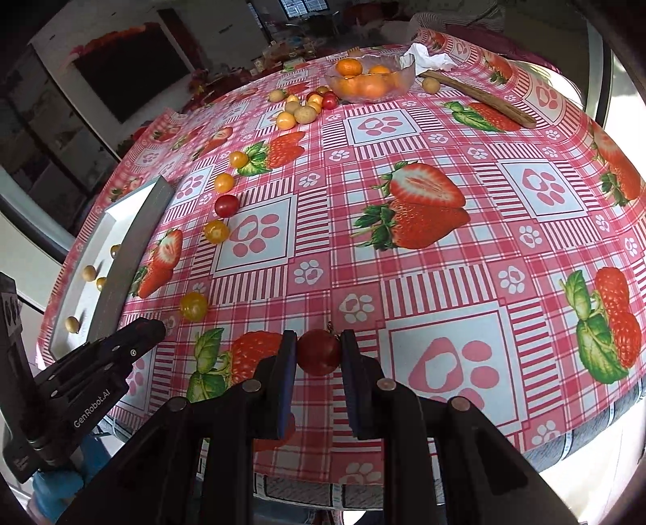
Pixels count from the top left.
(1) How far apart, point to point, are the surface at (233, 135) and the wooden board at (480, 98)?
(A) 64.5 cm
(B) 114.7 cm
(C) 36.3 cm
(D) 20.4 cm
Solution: C
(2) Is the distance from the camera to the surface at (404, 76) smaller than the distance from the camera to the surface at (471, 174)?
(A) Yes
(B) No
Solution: B
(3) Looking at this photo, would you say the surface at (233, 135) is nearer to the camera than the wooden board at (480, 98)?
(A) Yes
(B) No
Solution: B
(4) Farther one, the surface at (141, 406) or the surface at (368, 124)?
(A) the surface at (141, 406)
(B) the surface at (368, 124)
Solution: B
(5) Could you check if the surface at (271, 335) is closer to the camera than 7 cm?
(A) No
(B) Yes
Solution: A
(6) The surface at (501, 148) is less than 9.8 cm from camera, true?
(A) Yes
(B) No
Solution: B
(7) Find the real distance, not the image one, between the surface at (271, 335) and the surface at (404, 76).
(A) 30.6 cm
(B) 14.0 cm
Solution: A
